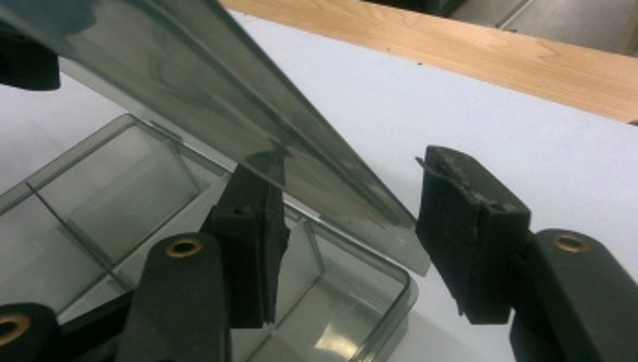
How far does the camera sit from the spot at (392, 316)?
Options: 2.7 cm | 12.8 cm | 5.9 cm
12.8 cm

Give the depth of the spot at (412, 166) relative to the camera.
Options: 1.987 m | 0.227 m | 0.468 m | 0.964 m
0.227 m

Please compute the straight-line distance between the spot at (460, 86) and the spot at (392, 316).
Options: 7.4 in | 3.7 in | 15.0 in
7.4 in

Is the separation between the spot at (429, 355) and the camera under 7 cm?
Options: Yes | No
No

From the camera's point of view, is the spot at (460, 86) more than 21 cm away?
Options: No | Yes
Yes

